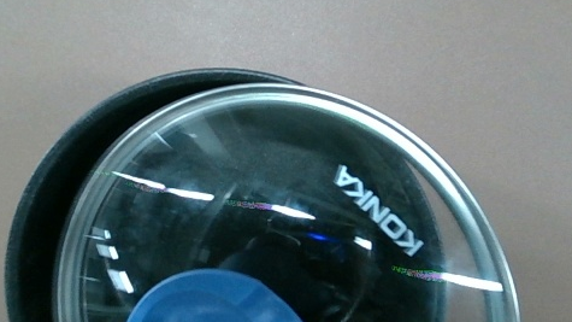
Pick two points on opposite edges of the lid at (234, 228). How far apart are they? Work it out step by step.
Real span: about 16.4 cm
Edge pixels: (72, 210), (504, 260)
Span in pixels = sqrt((504 - 72)^2 + (260 - 210)^2) = 435 px
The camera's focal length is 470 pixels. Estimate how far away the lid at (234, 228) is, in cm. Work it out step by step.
Depth = focal length * real span / span in pixels = 470 * 16.4 / 435 = 17.7 cm
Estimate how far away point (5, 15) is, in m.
0.257
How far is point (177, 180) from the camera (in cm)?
17.7
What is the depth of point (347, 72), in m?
0.250
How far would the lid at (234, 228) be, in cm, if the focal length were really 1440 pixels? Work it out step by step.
Depth = focal length * real span / span in pixels = 1440 * 16.4 / 435 = 54.3 cm
